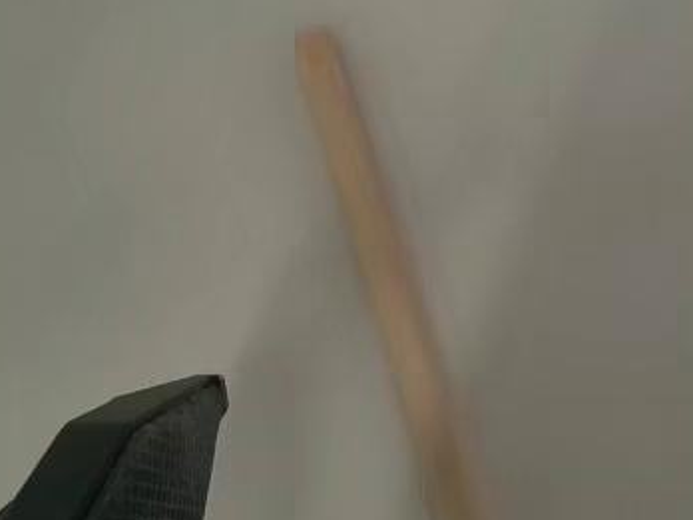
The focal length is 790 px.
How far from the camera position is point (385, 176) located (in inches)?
5.31

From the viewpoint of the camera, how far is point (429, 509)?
123 millimetres

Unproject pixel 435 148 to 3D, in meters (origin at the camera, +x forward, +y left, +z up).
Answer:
(0.138, -0.015, 0.019)

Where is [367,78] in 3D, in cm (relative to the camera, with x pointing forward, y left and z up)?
(13.9, -0.4, 3.1)

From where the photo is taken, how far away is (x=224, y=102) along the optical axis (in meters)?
0.134

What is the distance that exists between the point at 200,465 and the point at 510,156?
0.258 ft

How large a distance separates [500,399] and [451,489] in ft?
0.056

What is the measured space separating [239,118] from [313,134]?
1.2cm

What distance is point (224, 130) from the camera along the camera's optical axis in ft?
0.437

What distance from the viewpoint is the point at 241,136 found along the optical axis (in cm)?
13.3

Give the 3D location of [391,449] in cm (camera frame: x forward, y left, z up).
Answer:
(12.4, -0.7, -3.0)

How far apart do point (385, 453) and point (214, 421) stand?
35 millimetres

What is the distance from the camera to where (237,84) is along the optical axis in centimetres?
13.5

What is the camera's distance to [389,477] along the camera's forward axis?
0.123 m

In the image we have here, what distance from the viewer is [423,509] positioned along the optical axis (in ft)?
0.403

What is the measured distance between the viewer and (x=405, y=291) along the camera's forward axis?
13.1 centimetres
